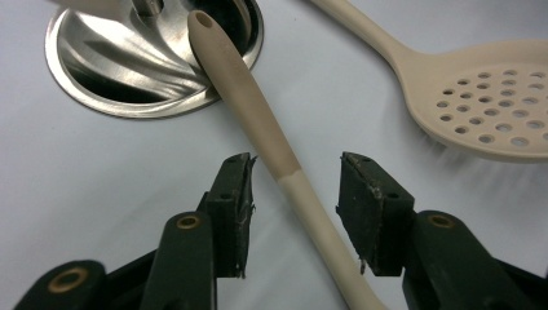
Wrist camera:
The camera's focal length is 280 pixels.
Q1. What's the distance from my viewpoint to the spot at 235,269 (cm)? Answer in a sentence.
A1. The spot at 235,269 appears at a camera distance of 7.4cm.

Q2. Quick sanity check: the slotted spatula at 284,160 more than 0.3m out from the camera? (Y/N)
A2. N

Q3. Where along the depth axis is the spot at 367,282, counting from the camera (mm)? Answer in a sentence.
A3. The z-distance from the camera to the spot at 367,282 is 137mm.

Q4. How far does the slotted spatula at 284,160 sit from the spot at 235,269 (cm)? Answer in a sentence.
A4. Between the spot at 235,269 and the slotted spatula at 284,160, the distance is 7.8cm.

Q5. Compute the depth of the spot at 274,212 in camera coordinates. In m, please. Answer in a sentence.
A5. From the lens, the spot at 274,212 is about 0.150m away.

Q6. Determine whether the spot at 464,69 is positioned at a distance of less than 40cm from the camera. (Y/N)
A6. Y

